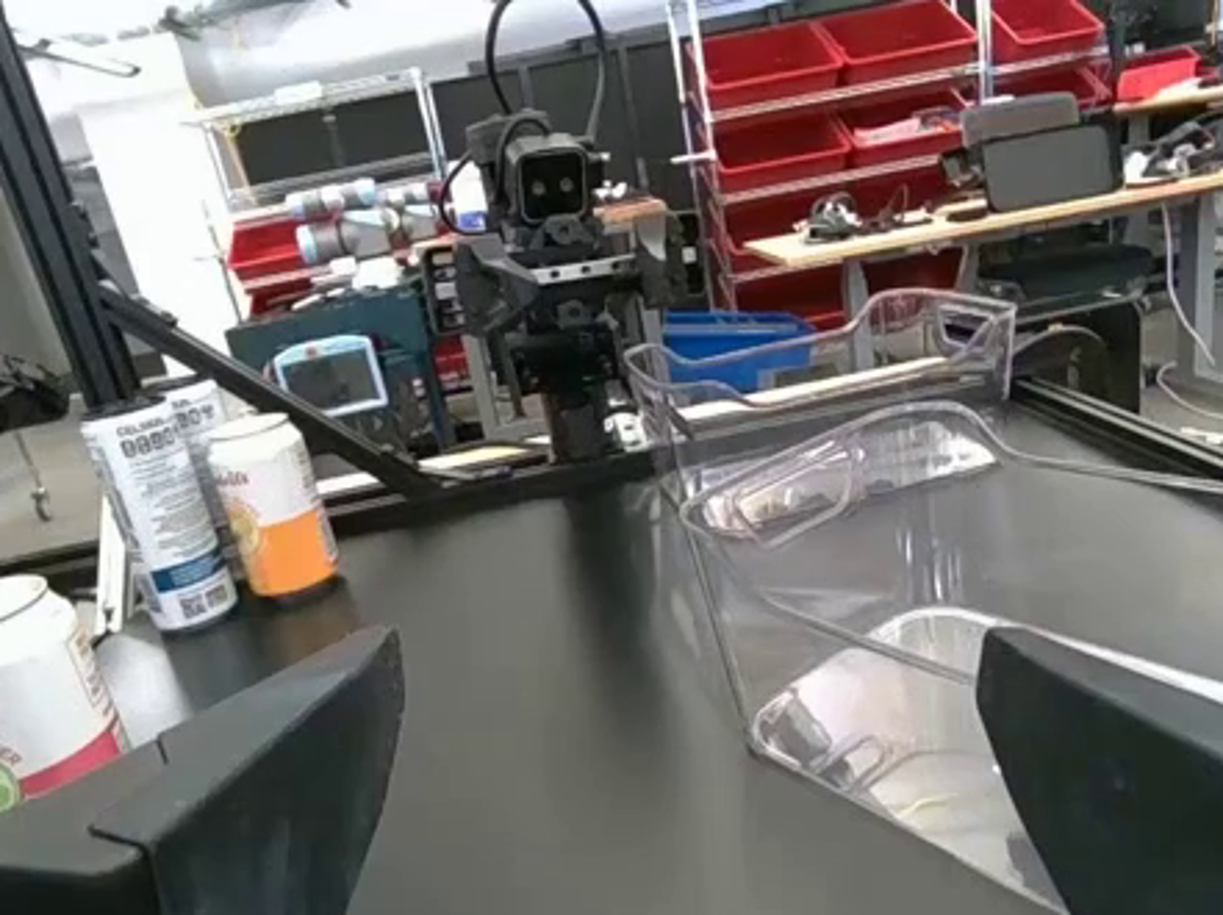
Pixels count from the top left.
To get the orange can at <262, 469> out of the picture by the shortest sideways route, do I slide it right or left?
left
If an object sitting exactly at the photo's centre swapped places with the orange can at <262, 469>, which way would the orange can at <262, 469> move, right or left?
right
